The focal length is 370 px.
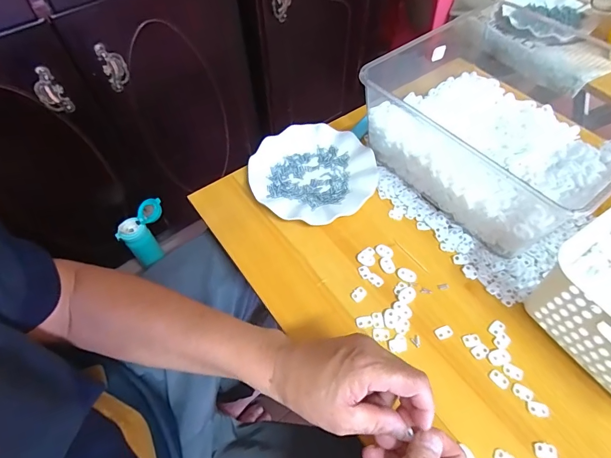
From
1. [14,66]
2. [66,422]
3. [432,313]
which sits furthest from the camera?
[14,66]

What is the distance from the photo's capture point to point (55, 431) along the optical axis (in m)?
0.263

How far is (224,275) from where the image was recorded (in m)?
0.524

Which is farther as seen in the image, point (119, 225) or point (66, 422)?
point (119, 225)

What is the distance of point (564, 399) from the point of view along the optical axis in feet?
1.245

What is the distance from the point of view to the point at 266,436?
492 millimetres

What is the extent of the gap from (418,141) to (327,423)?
1.331 ft

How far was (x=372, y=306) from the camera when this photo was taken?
17.19 inches

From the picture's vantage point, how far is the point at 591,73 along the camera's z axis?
68.4 centimetres

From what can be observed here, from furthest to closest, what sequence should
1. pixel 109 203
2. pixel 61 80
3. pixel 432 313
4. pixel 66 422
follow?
pixel 109 203 → pixel 61 80 → pixel 432 313 → pixel 66 422

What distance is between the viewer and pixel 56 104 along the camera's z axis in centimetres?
63.7

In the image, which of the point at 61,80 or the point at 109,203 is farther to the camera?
the point at 109,203

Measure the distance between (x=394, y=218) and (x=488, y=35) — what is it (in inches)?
20.43

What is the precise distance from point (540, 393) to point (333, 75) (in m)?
0.768

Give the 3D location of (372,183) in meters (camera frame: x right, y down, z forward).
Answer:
(0.095, -0.064, 0.519)

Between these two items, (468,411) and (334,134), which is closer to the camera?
(468,411)

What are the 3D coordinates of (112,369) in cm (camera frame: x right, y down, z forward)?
(-22.1, 16.0, 42.0)

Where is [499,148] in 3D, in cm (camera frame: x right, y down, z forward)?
(28.5, -11.9, 53.9)

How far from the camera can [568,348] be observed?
38.8cm

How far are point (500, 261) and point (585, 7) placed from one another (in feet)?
2.316

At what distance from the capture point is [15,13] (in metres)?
0.531

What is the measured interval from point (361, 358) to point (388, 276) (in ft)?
0.606

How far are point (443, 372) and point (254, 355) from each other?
212 mm
